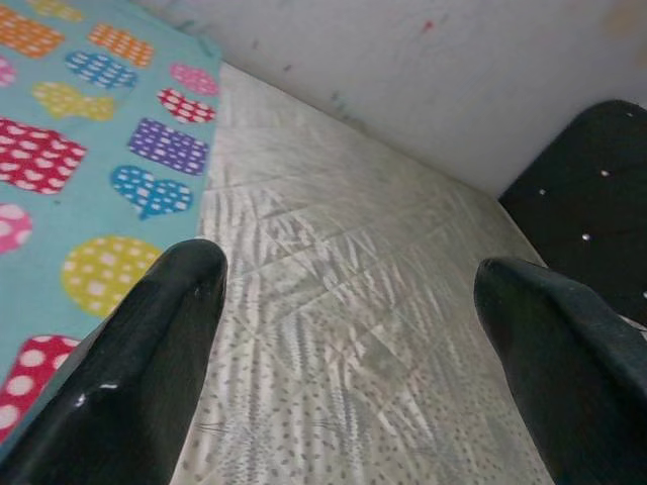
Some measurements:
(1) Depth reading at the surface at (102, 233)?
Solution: 52 centimetres
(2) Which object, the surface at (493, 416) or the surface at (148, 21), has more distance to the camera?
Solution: the surface at (148, 21)
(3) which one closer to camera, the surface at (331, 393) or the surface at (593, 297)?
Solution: the surface at (593, 297)
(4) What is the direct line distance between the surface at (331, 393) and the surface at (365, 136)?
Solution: 101 centimetres
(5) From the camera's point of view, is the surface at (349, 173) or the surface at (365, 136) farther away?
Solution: the surface at (365, 136)
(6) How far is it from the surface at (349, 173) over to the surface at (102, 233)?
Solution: 67 centimetres
